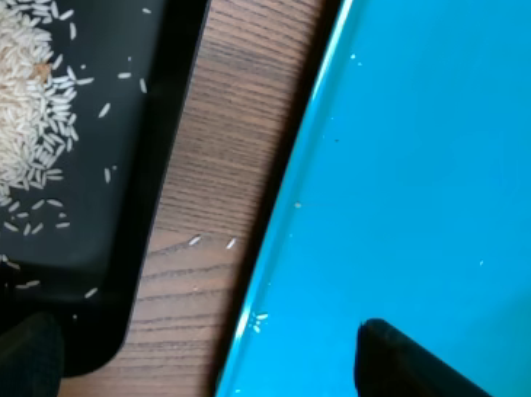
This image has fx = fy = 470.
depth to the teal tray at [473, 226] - 25.5 cm
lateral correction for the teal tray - Right 14.3 cm
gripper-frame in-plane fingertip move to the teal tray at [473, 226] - Right 14.3 cm; down 6.7 cm
